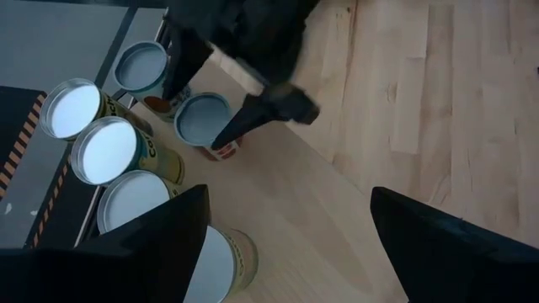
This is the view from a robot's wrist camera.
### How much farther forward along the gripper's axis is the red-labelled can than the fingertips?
194 mm.

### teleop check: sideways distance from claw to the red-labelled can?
85 mm left.

